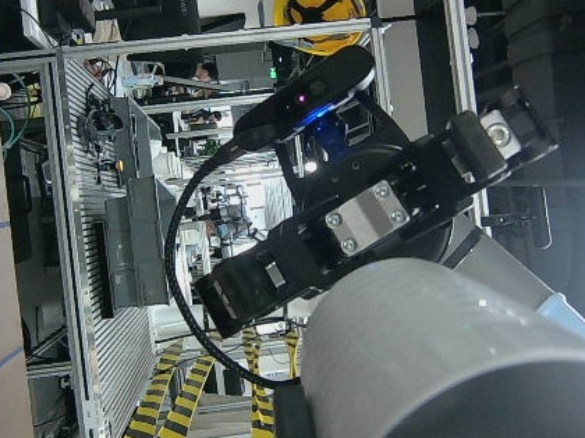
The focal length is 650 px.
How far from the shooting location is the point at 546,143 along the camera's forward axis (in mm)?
251

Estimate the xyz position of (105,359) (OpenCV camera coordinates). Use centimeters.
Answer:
(-56.1, 42.1, 192.6)

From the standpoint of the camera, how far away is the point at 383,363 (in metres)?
0.130

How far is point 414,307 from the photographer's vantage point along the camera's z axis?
150 mm

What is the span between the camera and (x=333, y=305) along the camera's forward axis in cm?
18.2

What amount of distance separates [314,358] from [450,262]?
0.226 meters

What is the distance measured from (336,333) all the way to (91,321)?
5.852ft

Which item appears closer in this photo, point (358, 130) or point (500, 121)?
point (500, 121)

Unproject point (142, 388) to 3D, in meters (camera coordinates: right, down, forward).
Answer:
(-0.586, 0.665, 2.528)

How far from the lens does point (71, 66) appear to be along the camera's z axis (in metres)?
1.876

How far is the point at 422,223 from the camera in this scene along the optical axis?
10.18 inches

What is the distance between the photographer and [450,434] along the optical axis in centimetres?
18.9

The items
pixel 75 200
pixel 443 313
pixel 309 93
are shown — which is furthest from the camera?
pixel 75 200

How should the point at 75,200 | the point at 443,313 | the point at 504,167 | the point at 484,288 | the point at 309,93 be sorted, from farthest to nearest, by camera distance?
the point at 75,200 → the point at 309,93 → the point at 504,167 → the point at 484,288 → the point at 443,313

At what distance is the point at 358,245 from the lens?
263 millimetres

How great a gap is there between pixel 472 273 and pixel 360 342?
28.6cm

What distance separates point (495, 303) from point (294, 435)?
52 millimetres

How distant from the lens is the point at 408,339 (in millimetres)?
134

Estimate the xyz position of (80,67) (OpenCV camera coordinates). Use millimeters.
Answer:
(-675, -483, 2008)

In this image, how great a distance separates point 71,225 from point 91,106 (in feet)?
1.571

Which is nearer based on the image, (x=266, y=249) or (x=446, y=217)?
(x=446, y=217)

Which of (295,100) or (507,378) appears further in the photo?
(295,100)

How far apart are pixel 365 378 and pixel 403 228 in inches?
5.48
